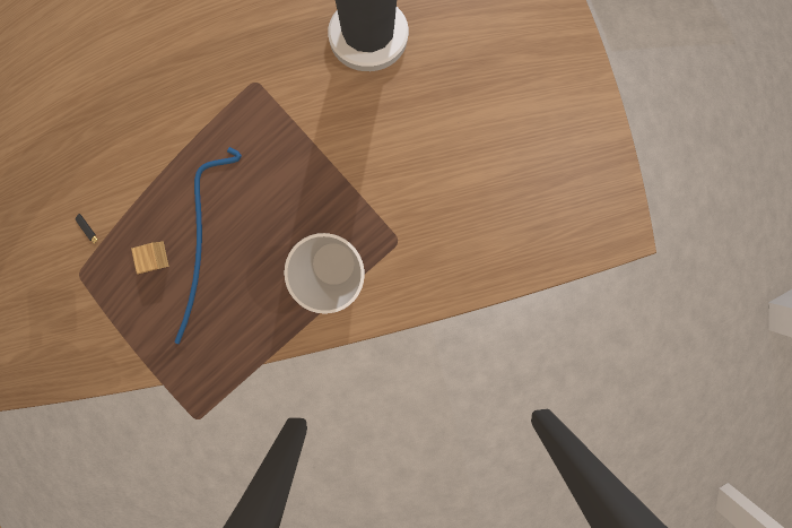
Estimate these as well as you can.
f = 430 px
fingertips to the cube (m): 0.425
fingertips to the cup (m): 0.360
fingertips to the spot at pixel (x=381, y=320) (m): 0.362
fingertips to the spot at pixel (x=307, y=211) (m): 0.375
